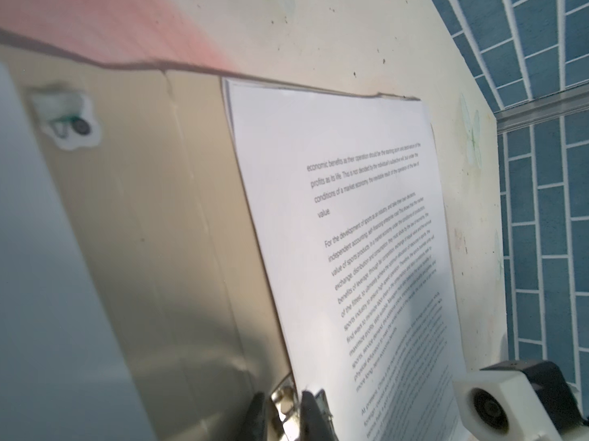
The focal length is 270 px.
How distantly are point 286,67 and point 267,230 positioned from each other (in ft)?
0.22

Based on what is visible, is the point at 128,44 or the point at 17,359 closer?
the point at 17,359

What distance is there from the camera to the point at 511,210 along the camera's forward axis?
1.921ft

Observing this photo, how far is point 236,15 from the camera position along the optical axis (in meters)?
0.10

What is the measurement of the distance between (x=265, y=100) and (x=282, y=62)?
0.02m

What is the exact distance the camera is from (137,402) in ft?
0.21

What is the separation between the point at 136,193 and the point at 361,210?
11.8 centimetres

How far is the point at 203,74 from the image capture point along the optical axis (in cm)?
9.1

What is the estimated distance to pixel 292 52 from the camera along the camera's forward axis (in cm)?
12.6

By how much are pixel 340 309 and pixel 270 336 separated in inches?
1.82

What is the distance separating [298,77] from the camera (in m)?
0.13

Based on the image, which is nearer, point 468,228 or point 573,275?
point 468,228

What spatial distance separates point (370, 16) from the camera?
18.9 cm

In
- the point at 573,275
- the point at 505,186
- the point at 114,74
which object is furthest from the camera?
the point at 505,186

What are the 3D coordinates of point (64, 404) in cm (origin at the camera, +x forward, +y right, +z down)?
(5.4, -5.1, 3.8)

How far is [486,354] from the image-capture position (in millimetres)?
376

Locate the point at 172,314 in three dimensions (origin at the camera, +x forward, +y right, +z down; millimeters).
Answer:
(72, -35, 25)

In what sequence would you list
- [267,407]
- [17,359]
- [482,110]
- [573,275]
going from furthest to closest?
[573,275], [482,110], [267,407], [17,359]

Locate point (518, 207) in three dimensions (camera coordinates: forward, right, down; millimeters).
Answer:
(579, 456, -21)

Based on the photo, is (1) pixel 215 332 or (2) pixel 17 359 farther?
(1) pixel 215 332

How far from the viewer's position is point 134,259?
6.8cm

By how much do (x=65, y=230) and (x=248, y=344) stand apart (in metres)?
0.06

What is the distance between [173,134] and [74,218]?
0.03 m
